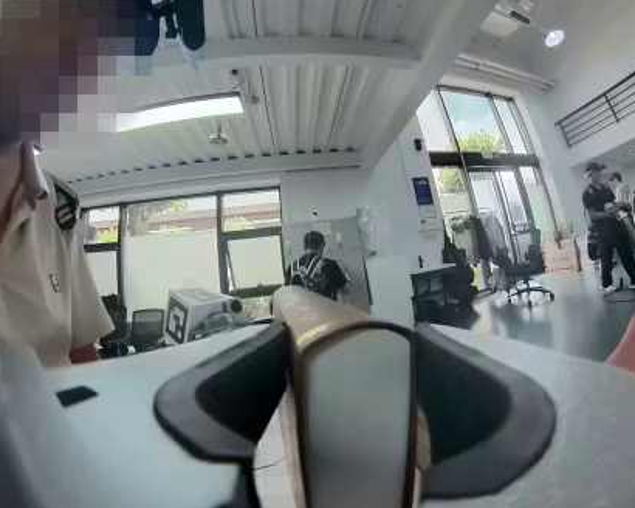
**Question:** Tell me how far into the scene the spot at (x=448, y=191) sits, measured from the camera.
**Answer:** 3.43 meters

**Question:** Under 1 meter from the camera, the spot at (x=536, y=73)? (Y/N)
**Answer:** N

**Question:** From this vantage point, how far off is the spot at (x=288, y=216)?
**Answer:** 3.07 meters

**Question:** What is the true 3D distance from the spot at (x=443, y=121) to the spot at (x=536, y=73)?
**Answer:** 3.46 meters

**Question:** How far from the spot at (x=448, y=191) is the spot at (x=405, y=169)?
**Answer:** 0.92 meters

**Question:** Are the camera and the spot at (x=443, y=121) separated by more than 1.5 meters? (Y/N)
**Answer:** Y

**Question:** How far does the spot at (x=405, y=169) lie from the point of view of this shot?
**Answer:** 3.21 meters

**Question:** Could you estimate how far the spot at (x=199, y=237) is from the camera?
**Answer:** 3.27 meters

